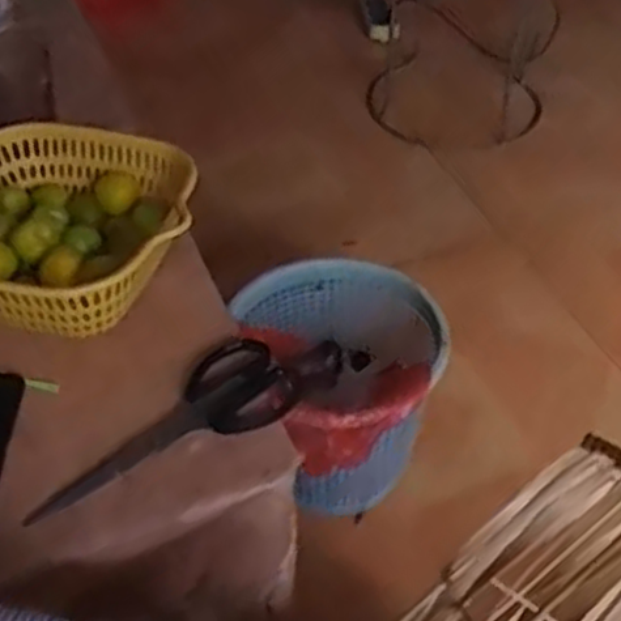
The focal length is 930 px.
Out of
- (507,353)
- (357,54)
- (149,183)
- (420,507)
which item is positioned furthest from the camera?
(357,54)

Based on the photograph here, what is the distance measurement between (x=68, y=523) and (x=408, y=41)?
1.337 m

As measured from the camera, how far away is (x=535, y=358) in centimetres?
131.7

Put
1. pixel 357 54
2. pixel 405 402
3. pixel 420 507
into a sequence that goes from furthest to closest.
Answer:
1. pixel 357 54
2. pixel 420 507
3. pixel 405 402

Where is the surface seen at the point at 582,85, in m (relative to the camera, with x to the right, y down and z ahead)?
(0.512, -0.423, 1.698)

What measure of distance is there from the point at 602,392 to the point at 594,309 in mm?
120

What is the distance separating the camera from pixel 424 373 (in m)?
0.973

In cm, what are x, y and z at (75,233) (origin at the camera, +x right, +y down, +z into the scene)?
(-18.1, -6.1, 73.7)

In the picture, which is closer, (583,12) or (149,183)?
(149,183)

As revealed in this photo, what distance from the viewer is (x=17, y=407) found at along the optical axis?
66.7 centimetres

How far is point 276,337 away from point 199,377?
17.74 inches

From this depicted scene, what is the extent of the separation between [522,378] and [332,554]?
381 mm

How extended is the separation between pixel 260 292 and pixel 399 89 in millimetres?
759

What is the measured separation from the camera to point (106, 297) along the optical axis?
0.665m

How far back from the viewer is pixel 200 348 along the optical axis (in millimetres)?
690

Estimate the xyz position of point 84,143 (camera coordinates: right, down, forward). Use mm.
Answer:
(-188, -140, 784)

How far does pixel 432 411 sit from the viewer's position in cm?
115.6

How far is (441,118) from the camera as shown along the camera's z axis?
1660mm

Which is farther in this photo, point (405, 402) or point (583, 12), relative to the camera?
point (583, 12)

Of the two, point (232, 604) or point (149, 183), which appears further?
point (149, 183)

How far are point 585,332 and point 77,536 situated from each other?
2.965ft

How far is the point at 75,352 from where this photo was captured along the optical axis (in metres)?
0.701

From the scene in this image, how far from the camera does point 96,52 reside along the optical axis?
1.176m
